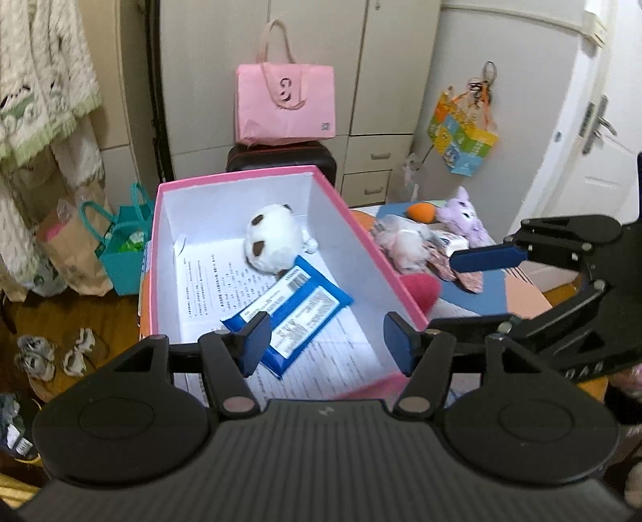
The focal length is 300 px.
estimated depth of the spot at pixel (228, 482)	1.4 inches.
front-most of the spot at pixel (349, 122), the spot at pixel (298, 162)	The spot at pixel (298, 162).
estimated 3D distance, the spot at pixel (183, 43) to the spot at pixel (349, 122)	27.8 inches.
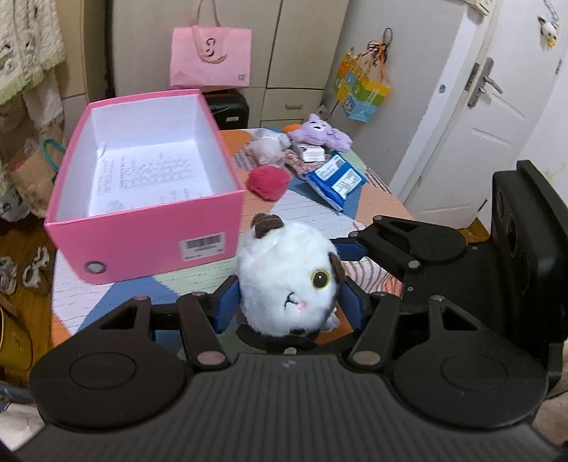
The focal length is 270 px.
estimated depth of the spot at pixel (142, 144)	17.0 inches.
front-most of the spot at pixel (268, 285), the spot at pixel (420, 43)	The spot at pixel (268, 285).
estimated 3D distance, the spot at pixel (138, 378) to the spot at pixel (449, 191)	55.1 inches.
